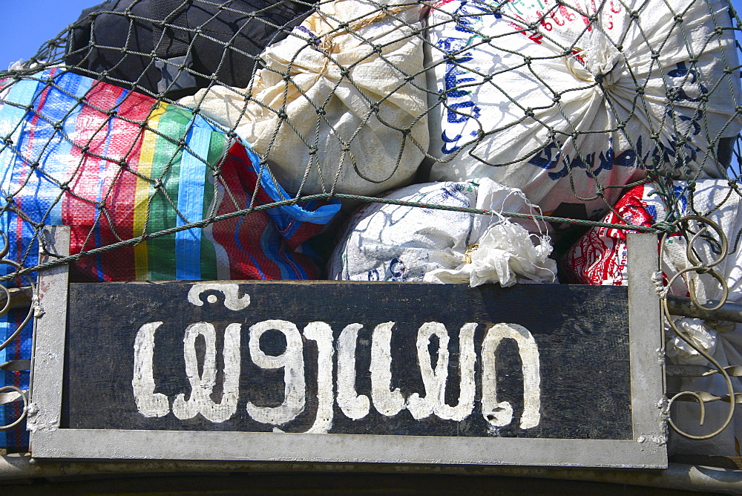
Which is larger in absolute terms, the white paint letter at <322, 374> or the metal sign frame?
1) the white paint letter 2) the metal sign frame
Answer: 2
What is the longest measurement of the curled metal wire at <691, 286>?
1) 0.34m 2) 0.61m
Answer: 1
